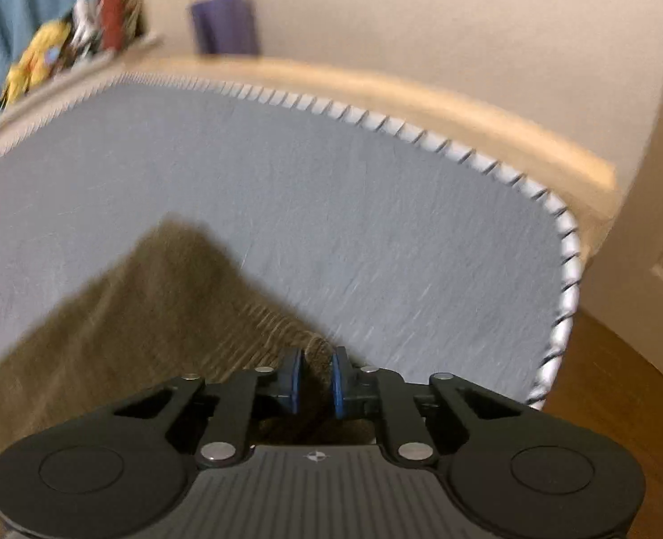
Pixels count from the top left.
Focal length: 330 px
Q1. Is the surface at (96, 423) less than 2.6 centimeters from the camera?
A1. no

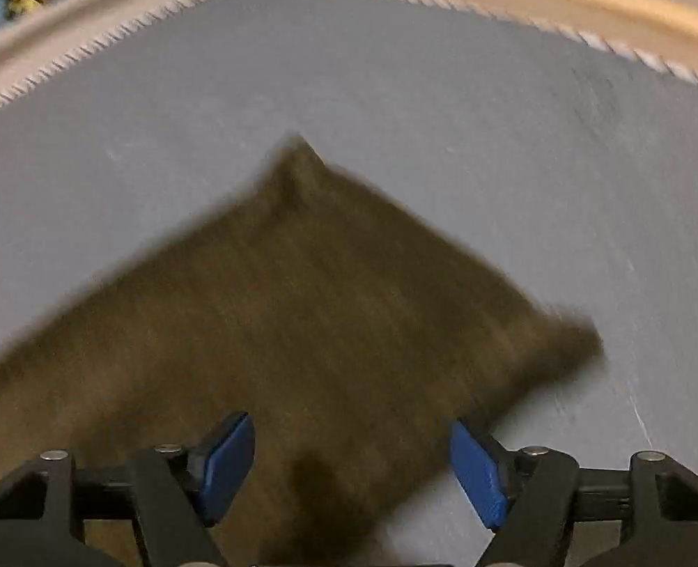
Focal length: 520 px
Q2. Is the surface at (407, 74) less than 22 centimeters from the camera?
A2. no

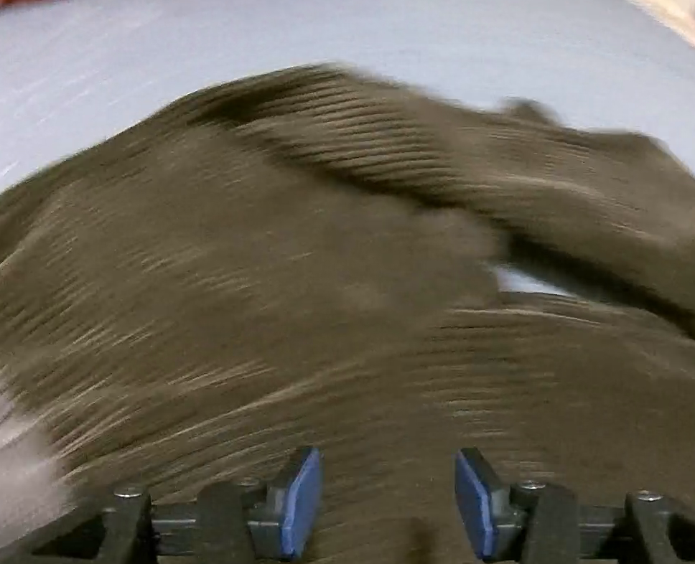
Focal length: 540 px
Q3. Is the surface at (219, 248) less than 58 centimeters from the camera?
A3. yes

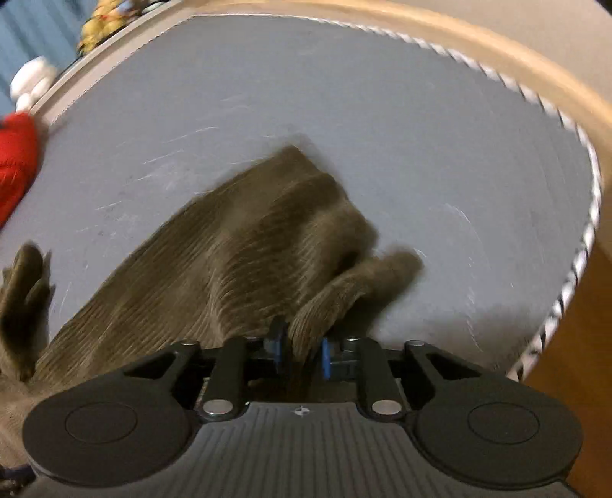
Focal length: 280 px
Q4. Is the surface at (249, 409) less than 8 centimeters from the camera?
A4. yes

